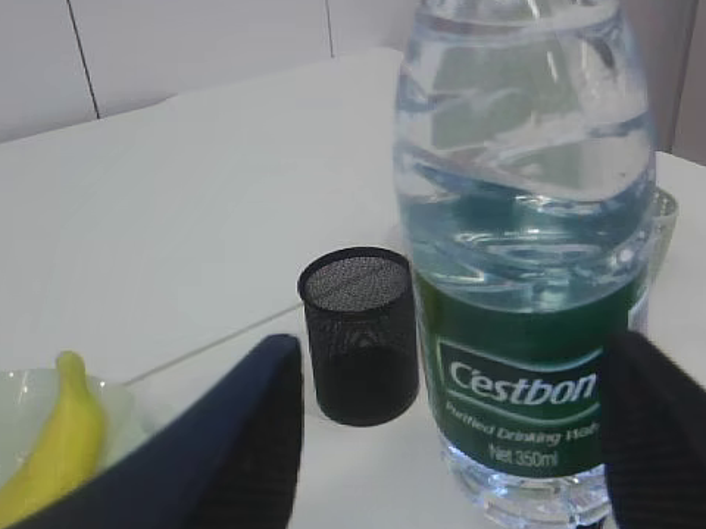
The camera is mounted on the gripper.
How much should the claw move across and up or down to aim at the banana?
[A] 0.235m left; 0.245m up [B] 0.235m right; 0.245m up [C] 0.235m left; 0.245m down [D] 0.235m right; 0.245m down
[C] 0.235m left; 0.245m down
How far should the end effector advance along its axis to be level with the banana?
[A] 0.255m [B] 0.400m
[A] 0.255m
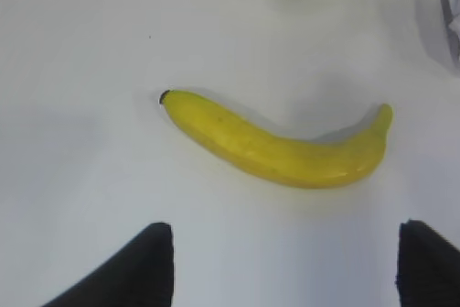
How far should the end effector advance along its axis to be level with the banana?
[A] 0.216m [B] 0.360m
[A] 0.216m
